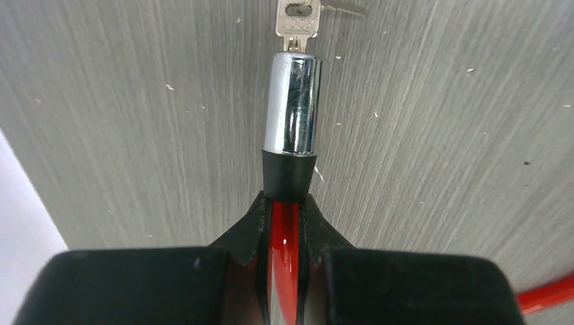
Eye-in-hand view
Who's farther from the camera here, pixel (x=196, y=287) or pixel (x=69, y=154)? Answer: Pixel (x=69, y=154).
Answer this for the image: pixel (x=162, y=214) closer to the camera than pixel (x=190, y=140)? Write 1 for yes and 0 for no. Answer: 0
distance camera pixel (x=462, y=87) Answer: 6.3 in.
